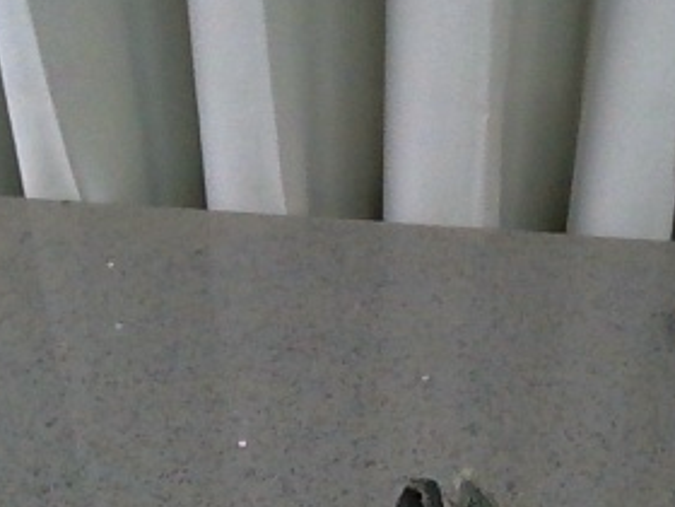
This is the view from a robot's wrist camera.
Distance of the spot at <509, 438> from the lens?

0.477 meters

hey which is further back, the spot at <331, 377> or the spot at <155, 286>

the spot at <155, 286>

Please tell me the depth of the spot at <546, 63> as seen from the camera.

0.642 meters

